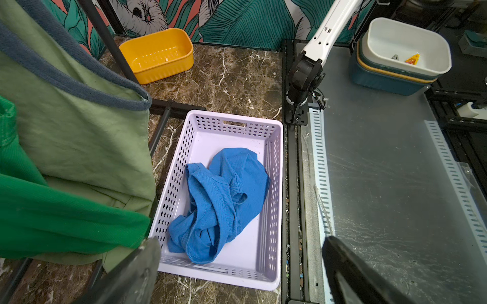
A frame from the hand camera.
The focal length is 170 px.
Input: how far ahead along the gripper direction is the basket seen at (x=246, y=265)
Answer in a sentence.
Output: Along the tool axis, the basket seen at (x=246, y=265) sits beyond the tool tip by 6.5 inches.
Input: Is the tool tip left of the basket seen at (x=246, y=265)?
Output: yep
